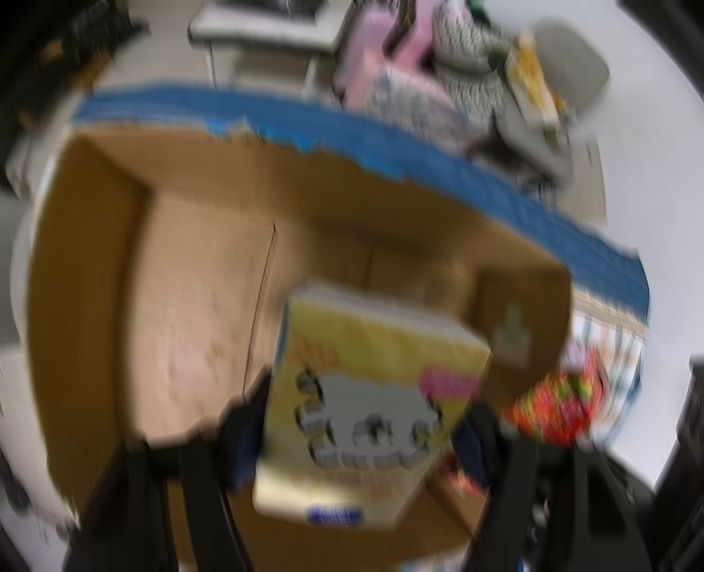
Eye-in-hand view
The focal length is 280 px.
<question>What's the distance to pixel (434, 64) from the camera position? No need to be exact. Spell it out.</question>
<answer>Twenty-six inches</answer>
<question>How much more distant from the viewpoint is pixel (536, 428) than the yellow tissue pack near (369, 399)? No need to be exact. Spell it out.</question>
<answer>Two inches</answer>
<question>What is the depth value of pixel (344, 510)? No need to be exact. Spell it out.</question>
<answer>Three inches</answer>
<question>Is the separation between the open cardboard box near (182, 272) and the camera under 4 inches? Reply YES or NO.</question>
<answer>NO</answer>
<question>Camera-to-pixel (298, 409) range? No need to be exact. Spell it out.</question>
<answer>Three inches</answer>
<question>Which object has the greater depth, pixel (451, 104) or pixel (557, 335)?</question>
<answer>Pixel (451, 104)</answer>
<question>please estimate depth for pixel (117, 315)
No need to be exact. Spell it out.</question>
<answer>Seven inches</answer>
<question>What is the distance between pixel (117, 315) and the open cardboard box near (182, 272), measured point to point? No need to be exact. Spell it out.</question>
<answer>Three inches</answer>
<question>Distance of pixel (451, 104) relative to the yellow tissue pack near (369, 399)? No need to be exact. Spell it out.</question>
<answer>Thirty-eight inches</answer>
